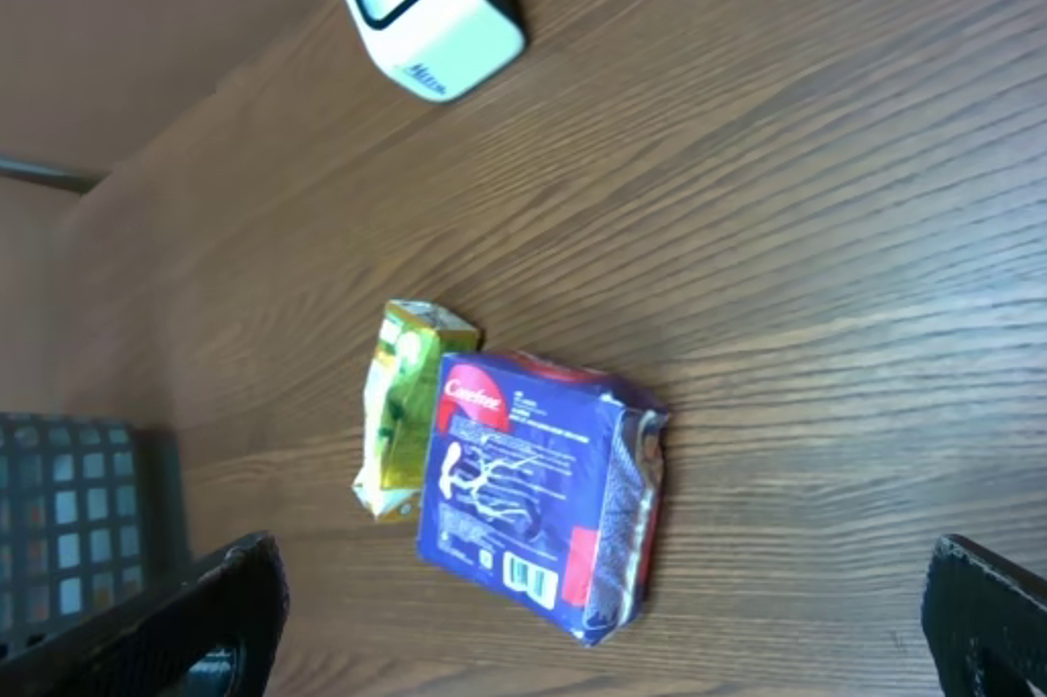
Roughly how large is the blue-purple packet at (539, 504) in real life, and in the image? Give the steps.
True span ≈ 11.8 cm
Endpoints: (525, 605), (559, 367)
Span in pixels = √((559 - 525)² + (605 - 367)²) = 240 px
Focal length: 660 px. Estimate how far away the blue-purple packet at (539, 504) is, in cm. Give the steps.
Depth = focal length · true span / span in pixels = 660 · 11.8 / 240 = 32.5 cm
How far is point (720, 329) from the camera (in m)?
0.337
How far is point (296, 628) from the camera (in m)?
0.526
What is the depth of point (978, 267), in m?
0.274
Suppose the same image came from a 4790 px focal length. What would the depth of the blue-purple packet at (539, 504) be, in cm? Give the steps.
Depth = focal length · true span / span in pixels = 4790 · 11.8 / 240 = 235.5 cm
